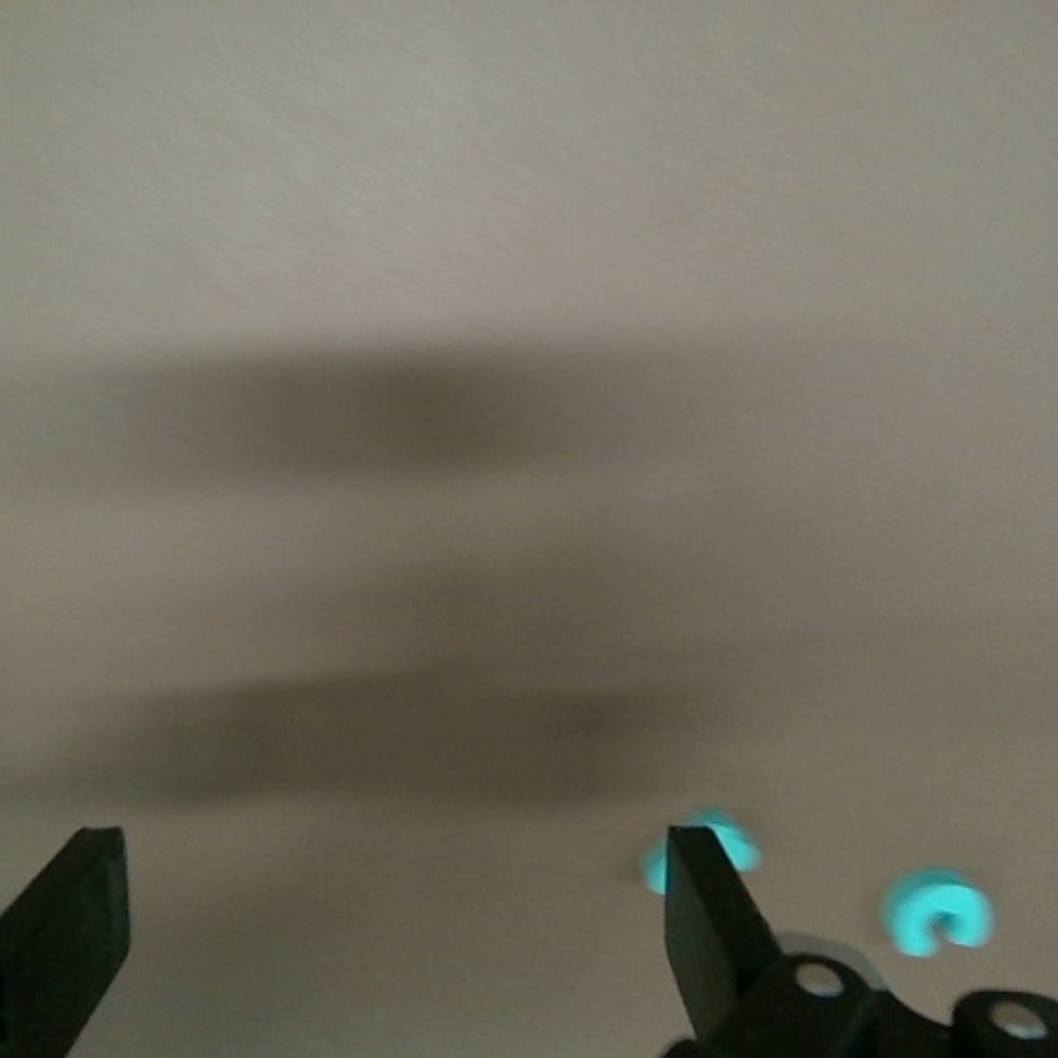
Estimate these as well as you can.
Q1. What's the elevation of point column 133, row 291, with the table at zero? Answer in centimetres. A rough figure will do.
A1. 0 centimeters

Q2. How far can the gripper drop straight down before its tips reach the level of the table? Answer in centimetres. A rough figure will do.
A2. 6 centimeters

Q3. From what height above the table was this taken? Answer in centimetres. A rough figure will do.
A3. 21 centimeters

